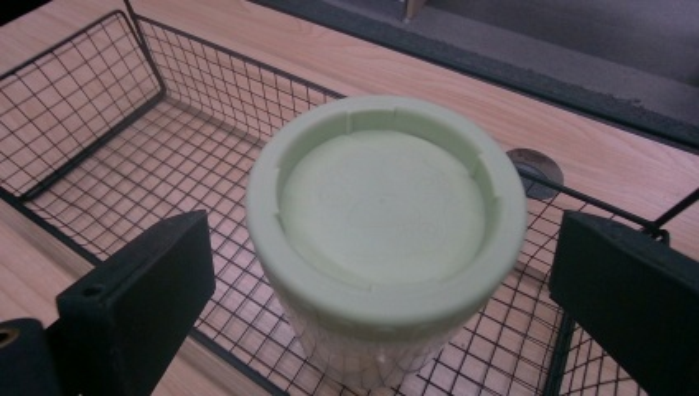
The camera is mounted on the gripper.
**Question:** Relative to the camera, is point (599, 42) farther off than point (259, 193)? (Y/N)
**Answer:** Y.

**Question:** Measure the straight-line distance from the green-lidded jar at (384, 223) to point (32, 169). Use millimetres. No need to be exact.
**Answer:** Approximately 313 millimeters.

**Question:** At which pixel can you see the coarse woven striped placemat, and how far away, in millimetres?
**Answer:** I can't spot any coarse woven striped placemat.

